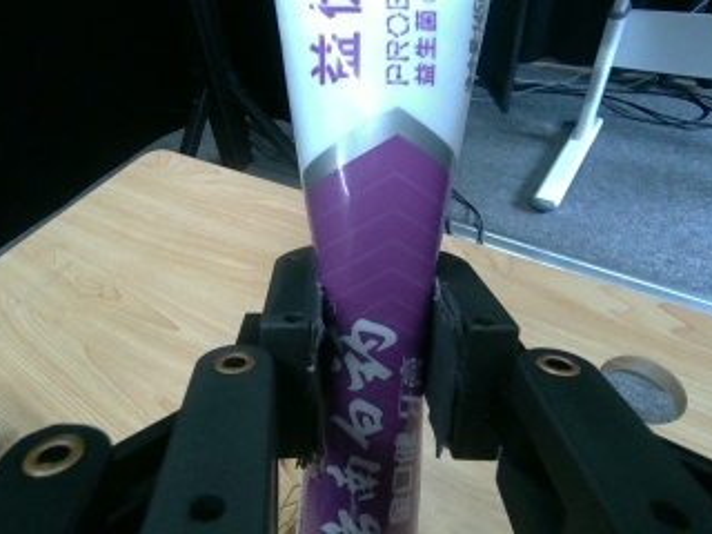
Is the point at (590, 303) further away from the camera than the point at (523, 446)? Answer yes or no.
Yes
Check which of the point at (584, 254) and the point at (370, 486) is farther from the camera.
The point at (584, 254)
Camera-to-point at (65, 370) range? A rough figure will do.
Roughly 361 mm
